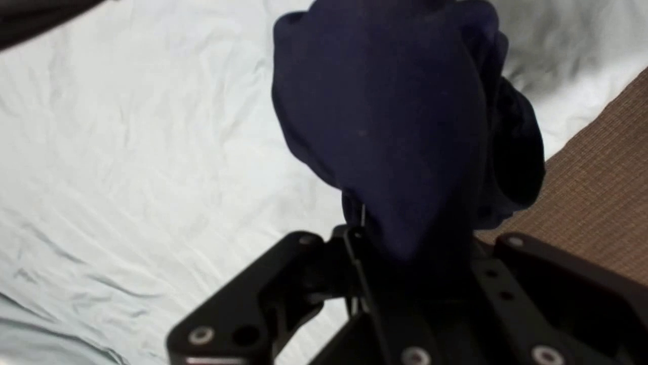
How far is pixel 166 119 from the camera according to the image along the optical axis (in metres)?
0.634

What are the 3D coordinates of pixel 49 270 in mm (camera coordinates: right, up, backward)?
(-708, -221, -951)

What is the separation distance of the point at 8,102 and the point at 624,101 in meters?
1.041

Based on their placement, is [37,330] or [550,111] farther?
[37,330]

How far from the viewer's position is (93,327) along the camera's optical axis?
1.021m

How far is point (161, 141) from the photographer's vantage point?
659 mm

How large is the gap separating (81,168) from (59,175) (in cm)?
7.0

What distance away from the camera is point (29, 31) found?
62.2cm

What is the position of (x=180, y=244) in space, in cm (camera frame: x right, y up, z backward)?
(-30.0, -12.5, -76.9)

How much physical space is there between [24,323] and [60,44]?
0.929 metres

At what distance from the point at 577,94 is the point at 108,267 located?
0.971 m

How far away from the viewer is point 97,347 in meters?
1.062

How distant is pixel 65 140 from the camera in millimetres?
722

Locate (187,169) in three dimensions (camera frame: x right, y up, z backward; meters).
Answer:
(-0.251, 0.026, -0.671)

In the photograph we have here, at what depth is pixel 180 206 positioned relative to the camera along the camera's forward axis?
0.719 meters

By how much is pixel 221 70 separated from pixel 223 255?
1.212ft

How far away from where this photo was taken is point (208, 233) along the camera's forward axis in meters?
0.731

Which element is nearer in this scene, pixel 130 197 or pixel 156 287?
pixel 130 197

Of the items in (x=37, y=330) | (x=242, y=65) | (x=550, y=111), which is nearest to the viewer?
(x=550, y=111)

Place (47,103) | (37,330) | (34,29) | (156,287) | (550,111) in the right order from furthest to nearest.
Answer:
(37,330)
(156,287)
(47,103)
(34,29)
(550,111)

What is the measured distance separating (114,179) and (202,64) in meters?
0.335

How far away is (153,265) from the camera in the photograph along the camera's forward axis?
32.56 inches

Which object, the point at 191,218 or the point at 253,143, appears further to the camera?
the point at 191,218
